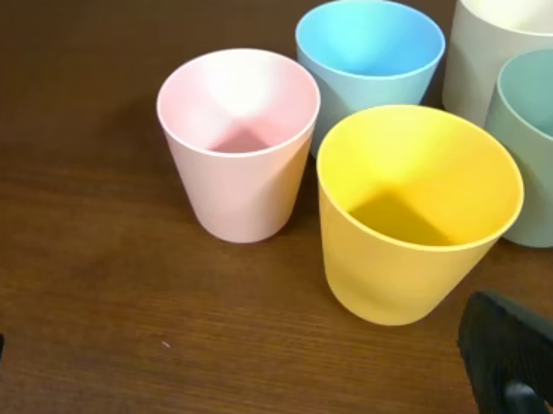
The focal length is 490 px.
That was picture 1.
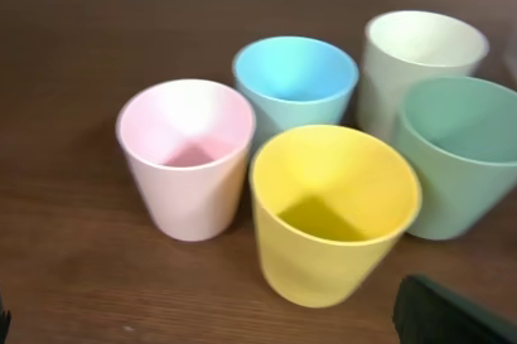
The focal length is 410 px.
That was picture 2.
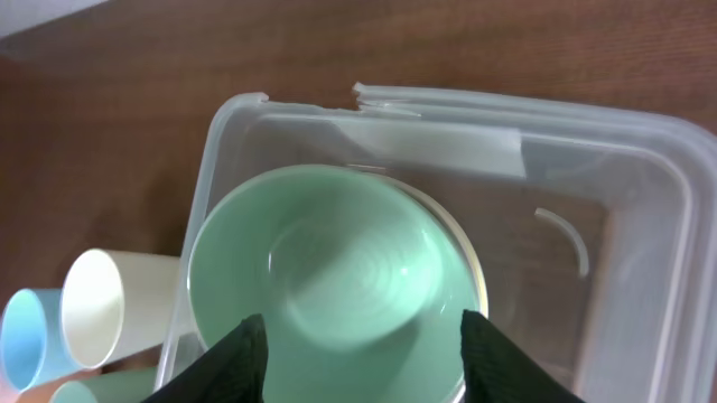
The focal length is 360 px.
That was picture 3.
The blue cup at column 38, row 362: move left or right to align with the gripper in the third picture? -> right
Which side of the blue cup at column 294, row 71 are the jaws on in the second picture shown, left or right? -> left
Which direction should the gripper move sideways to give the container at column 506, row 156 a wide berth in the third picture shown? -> left
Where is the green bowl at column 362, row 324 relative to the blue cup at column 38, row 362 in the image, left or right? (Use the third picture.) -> right
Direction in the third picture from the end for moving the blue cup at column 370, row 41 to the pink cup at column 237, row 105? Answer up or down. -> down
